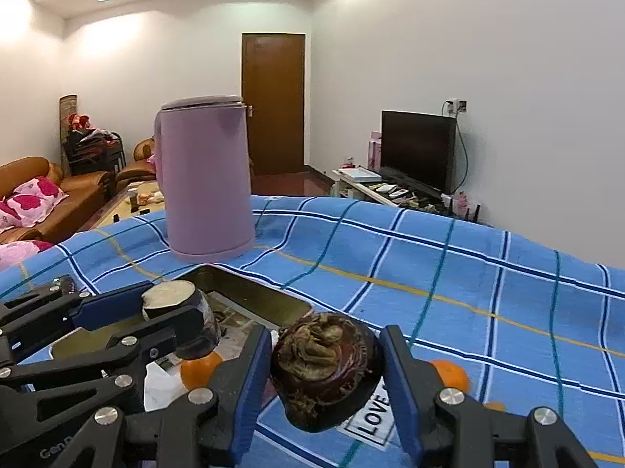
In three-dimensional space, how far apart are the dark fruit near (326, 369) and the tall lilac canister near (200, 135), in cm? About 36.9 centimetres
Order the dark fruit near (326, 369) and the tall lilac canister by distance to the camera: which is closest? The dark fruit
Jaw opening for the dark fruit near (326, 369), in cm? About 3.9 centimetres
